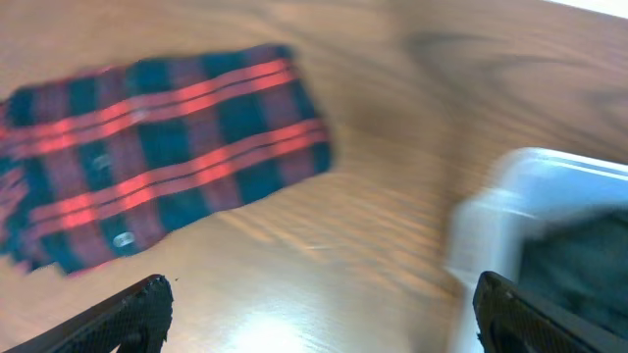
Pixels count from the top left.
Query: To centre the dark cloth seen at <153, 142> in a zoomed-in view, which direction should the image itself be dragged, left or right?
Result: right
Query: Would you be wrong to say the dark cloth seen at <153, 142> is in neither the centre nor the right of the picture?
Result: no
